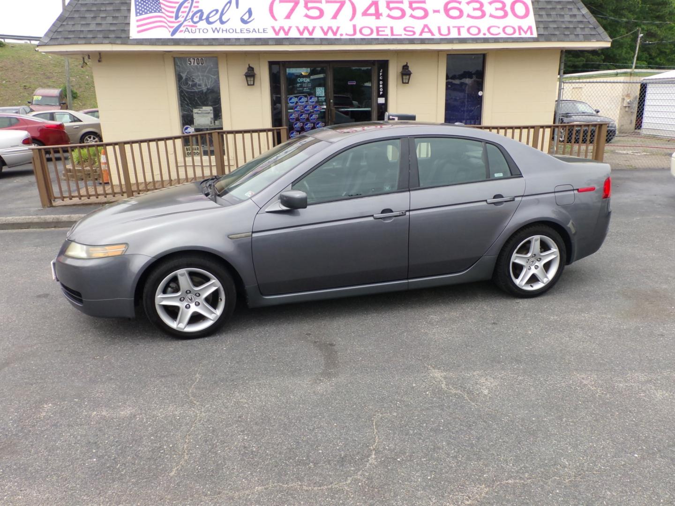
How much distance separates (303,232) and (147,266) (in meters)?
1.19

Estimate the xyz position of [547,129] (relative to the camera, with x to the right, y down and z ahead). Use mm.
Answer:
(4424, -2605, 11547)

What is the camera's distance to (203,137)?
11125 mm

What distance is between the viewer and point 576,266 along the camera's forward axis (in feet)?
19.4

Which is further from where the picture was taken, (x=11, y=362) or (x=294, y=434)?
(x=11, y=362)

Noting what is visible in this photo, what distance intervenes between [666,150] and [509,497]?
16.8m

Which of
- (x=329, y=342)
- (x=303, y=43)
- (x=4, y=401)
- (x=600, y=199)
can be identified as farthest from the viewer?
(x=303, y=43)

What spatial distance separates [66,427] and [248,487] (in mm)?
1248

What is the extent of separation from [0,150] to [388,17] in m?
9.86

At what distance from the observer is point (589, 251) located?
5113 millimetres

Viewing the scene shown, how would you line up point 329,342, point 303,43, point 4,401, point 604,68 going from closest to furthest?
1. point 4,401
2. point 329,342
3. point 303,43
4. point 604,68

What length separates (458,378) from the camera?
3637 millimetres

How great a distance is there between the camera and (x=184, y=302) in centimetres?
420

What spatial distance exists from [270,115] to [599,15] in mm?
42920

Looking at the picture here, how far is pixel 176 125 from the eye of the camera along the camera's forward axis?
11.0 metres

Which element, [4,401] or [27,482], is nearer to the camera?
[27,482]

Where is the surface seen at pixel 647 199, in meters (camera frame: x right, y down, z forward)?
(5.21, -0.89, 9.20)

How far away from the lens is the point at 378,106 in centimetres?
1162

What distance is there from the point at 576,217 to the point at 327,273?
233 centimetres

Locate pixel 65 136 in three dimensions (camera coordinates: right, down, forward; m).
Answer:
(-8.29, -3.56, 16.69)

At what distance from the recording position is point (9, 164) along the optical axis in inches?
537

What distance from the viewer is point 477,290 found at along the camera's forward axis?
5.22 meters

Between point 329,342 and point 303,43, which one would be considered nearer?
point 329,342
